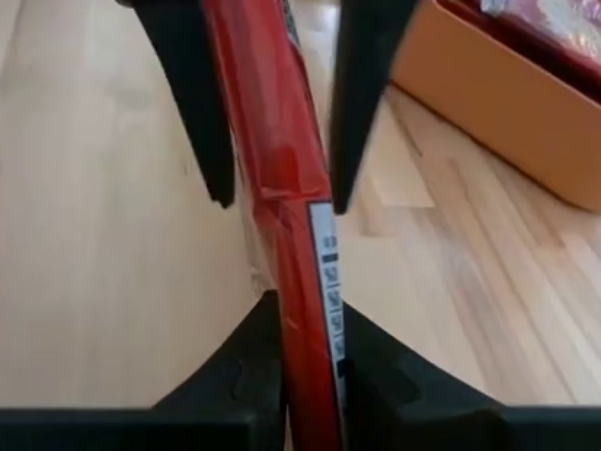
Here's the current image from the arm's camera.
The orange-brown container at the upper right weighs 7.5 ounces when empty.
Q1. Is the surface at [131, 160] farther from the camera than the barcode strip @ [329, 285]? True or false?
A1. true

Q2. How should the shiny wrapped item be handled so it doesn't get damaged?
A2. Grip it gently, without crushing it

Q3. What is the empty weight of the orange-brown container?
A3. 7.5 ounces

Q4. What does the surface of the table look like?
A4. It is light wood with visible grain and strips in different shades of tan.

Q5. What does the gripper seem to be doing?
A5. It seems to be picking up or moving a red plastic package above a table.

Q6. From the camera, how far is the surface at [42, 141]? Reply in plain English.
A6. In camera coordinates, the surface at [42, 141] has a depth of 0.249 m.

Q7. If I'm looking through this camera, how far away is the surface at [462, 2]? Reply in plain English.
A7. The range from the camera to the surface at [462, 2] is 0.377 m.

